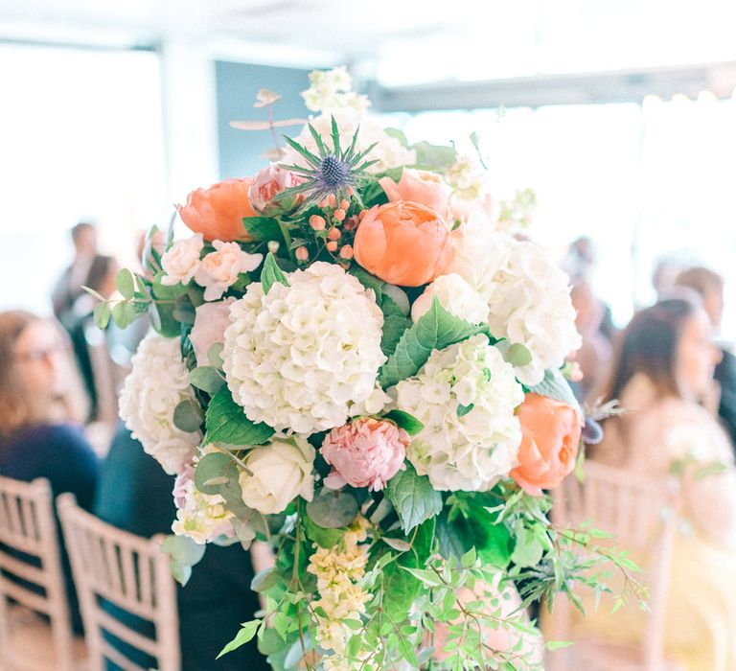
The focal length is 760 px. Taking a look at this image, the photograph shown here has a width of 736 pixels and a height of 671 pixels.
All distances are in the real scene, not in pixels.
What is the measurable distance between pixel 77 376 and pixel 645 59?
11.9ft

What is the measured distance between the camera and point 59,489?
2.04 meters

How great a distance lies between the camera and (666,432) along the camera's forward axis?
208 cm

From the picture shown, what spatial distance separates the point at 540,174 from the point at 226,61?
249cm

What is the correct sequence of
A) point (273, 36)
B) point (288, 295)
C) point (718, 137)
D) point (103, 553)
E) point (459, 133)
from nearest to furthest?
point (288, 295)
point (459, 133)
point (103, 553)
point (718, 137)
point (273, 36)

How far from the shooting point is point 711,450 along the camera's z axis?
2.07 metres

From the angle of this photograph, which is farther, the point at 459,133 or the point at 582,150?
the point at 582,150

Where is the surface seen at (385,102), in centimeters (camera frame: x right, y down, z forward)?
(15, -192, 625)

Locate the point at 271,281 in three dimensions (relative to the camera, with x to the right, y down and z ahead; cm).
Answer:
(-8, -5, 65)

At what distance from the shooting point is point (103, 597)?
1.84 meters

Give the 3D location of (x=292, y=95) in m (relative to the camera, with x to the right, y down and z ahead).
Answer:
(-0.58, -1.84, 5.84)

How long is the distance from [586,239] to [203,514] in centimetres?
367

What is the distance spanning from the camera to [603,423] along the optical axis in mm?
2148

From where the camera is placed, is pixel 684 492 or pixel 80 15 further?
pixel 80 15

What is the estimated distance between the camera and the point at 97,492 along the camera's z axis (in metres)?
1.89

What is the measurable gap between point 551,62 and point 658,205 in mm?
1169

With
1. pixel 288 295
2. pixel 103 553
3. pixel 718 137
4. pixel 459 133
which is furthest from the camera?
pixel 718 137

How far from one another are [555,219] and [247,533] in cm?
465

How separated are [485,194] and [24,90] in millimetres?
4886

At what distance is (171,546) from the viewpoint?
777 millimetres

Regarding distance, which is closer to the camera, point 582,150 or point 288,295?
point 288,295

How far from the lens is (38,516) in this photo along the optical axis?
184 centimetres

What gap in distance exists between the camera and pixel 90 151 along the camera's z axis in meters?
5.29
